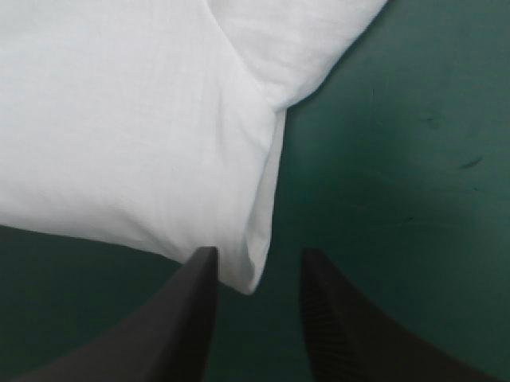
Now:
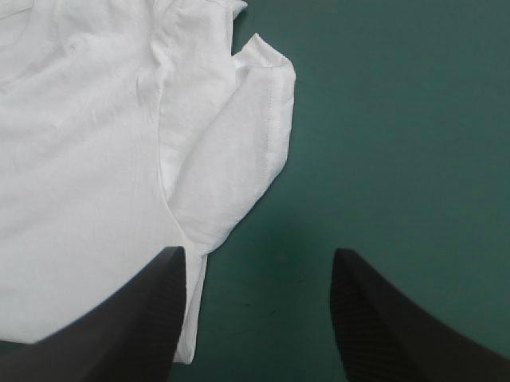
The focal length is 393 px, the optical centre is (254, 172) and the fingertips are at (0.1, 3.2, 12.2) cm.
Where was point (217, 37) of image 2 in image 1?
out of view
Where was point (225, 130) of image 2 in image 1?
out of view
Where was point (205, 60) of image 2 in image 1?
out of view
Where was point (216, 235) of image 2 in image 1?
[304, 69]
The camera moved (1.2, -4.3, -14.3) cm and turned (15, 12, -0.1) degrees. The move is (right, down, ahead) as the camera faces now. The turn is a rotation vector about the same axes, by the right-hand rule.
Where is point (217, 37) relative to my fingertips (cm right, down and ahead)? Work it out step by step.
Same point in image 1: out of view, so can't triangulate
Depth ≈ 30.0 cm
Right of the camera ≈ -2.7 cm
Down from the camera ≈ -10.2 cm
From the fingertips = (right, down, depth) - fingertips = (-2.7, -10.2, 30.0) - (0.1, 3.2, 12.2) = (-2.8, -13.4, 17.8) cm
Is that point where the fingertips would close? no
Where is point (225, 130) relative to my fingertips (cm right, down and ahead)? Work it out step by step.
Same point in image 1: out of view, so can't triangulate
Depth ≈ 29.8 cm
Right of the camera = (x - centre x) × depth / focal length = (225 - 254) × 29.8 / 393 = -2.2 cm
Down from the camera = (y - centre y) × depth / focal length = (130 - 172) × 29.8 / 393 = -3.2 cm
From the fingertips = (right, down, depth) - fingertips = (-2.2, -3.2, 29.8) - (0.1, 3.2, 12.2) = (-2.3, -6.4, 17.6) cm
Is that point where the fingertips would close? no
